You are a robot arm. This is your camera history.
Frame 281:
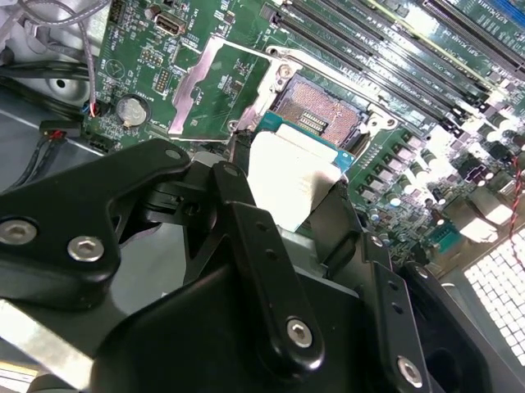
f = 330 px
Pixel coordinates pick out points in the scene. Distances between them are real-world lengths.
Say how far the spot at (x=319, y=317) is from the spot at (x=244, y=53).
Approx. 17.3 cm.

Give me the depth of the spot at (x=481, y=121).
Approx. 20.4 cm.

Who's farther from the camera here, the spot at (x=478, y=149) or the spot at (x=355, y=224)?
The spot at (x=478, y=149).

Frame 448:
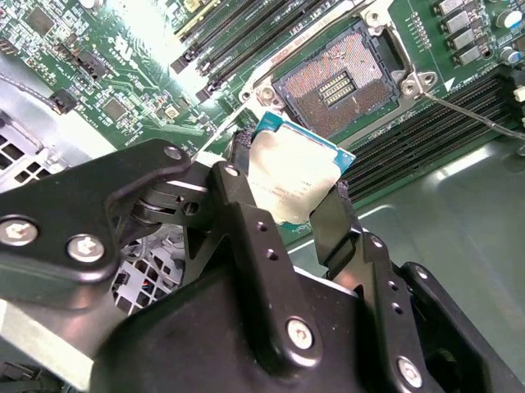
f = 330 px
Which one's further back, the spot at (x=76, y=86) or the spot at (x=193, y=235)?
The spot at (x=76, y=86).

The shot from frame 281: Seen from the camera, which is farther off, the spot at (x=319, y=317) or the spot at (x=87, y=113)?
The spot at (x=87, y=113).

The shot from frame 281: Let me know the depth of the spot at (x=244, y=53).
Approx. 20.2 cm.

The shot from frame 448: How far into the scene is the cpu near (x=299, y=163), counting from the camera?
Approx. 14.4 cm.

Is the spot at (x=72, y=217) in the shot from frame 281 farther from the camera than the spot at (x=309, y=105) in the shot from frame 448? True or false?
False.

